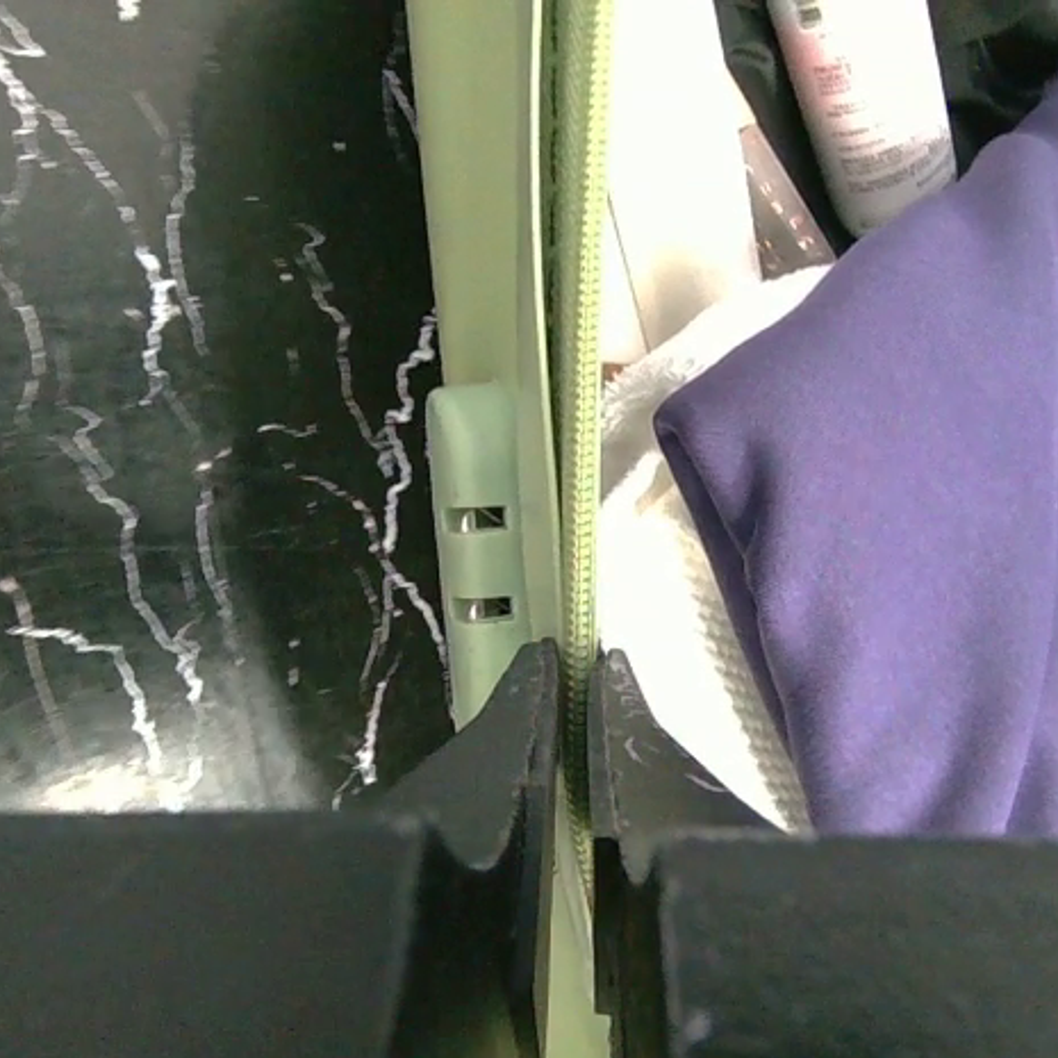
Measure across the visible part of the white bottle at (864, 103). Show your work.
Actual span: about 4.3 cm
Edge pixels: (806, 121), (941, 80)
Span in pixels = sqrt((941 - 806)^2 + (121 - 80)^2) = 141 px
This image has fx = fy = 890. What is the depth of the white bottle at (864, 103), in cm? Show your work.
Depth = focal length * actual span / span in pixels = 890 * 4.3 / 141 = 27.1 cm
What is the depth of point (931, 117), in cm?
27.9
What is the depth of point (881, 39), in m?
0.26
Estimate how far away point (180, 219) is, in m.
0.20
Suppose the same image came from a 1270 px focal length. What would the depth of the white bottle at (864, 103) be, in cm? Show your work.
Depth = focal length * actual span / span in pixels = 1270 * 4.3 / 141 = 38.7 cm
